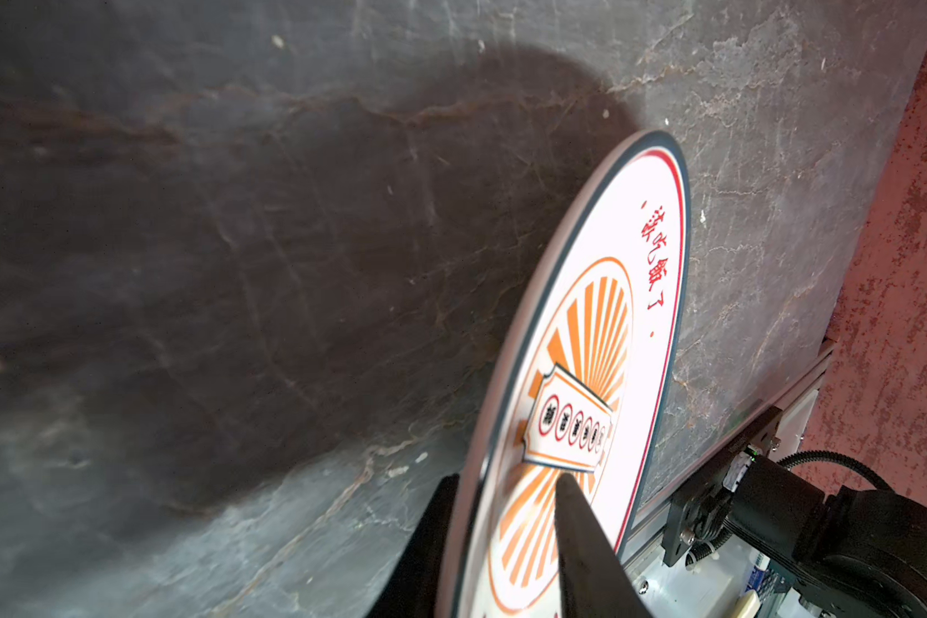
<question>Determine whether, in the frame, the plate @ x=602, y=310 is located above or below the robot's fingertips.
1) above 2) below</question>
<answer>1)</answer>
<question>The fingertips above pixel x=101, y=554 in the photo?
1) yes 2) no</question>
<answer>1)</answer>
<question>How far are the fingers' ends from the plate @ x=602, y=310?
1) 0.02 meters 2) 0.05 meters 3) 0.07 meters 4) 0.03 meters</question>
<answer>3)</answer>
